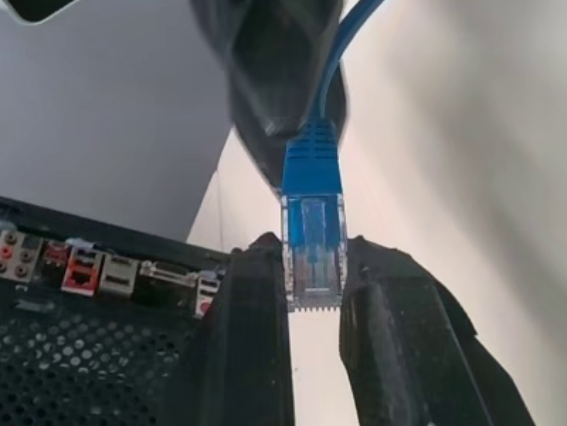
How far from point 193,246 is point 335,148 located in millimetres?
296

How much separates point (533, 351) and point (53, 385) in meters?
0.235

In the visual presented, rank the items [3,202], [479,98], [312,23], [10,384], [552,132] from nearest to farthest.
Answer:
[312,23] < [552,132] < [479,98] < [10,384] < [3,202]

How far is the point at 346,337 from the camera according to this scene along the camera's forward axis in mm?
89

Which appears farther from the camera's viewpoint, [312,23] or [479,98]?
[479,98]

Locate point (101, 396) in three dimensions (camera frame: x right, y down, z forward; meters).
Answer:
(-0.096, 0.097, 0.292)

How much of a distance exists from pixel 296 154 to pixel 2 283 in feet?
0.895

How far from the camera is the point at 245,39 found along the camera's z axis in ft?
0.291

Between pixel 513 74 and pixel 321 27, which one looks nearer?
pixel 321 27

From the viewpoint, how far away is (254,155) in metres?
0.106

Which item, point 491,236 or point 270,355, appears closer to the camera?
point 270,355

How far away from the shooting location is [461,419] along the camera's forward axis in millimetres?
62

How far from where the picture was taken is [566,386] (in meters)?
0.144

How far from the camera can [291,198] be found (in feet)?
0.311

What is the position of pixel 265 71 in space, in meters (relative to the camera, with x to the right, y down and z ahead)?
(-0.003, -0.023, 0.089)

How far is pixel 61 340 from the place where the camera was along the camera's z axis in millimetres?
306

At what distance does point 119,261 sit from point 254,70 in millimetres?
288

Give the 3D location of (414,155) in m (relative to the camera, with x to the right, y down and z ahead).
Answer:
(0.056, -0.025, 0.240)

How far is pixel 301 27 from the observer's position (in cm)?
8.7

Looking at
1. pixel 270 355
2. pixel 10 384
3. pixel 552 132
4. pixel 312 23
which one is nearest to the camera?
pixel 270 355

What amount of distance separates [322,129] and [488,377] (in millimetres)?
54

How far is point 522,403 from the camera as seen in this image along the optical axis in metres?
0.065

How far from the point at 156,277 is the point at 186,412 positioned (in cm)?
30.3
